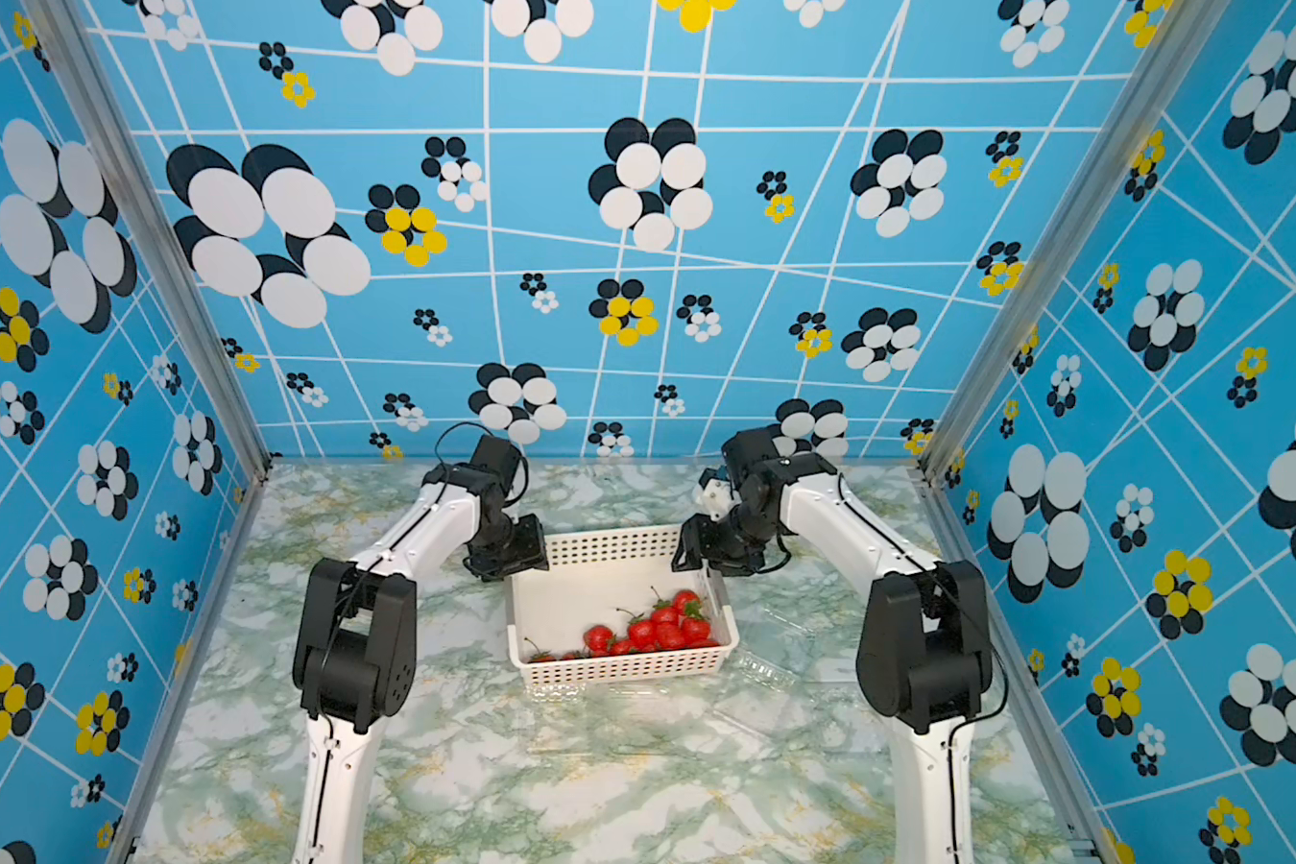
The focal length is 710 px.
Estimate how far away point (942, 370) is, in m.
1.114
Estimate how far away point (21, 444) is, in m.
0.730
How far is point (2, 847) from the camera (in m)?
0.708
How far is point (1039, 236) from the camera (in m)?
0.945
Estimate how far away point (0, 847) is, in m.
0.708
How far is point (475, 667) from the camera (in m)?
0.982
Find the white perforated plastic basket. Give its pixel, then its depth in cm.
(607, 605), 104.6 cm
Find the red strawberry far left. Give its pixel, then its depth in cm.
(598, 637), 97.5 cm
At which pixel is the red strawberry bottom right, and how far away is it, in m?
(695, 632), 0.985 m
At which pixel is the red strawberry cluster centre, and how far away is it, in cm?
(663, 630), 97.5 cm
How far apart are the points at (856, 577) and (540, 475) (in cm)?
64.7
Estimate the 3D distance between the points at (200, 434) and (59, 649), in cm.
41.4
